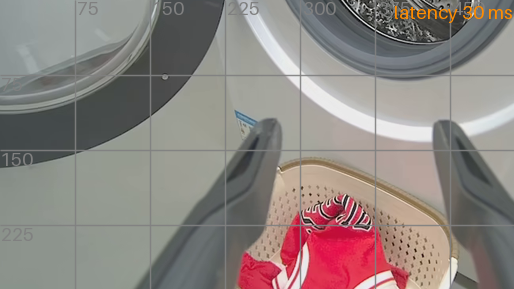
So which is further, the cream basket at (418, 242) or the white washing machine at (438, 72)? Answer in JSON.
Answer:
{"answer": "cream basket"}
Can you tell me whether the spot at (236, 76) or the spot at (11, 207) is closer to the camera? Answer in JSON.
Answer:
{"answer": "spot at (236, 76)"}
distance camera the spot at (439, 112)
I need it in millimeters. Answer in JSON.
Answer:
{"answer_mm": 382}
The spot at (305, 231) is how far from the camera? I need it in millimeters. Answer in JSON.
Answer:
{"answer_mm": 507}
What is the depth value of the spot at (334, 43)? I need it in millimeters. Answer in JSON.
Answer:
{"answer_mm": 452}
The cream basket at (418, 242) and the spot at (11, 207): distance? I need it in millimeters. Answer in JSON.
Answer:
{"answer_mm": 684}
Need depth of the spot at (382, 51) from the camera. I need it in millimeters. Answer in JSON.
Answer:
{"answer_mm": 417}
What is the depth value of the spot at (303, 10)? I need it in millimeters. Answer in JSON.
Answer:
{"answer_mm": 467}
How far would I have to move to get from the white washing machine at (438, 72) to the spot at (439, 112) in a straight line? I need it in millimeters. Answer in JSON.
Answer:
{"answer_mm": 44}
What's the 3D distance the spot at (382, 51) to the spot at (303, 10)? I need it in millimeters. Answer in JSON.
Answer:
{"answer_mm": 113}
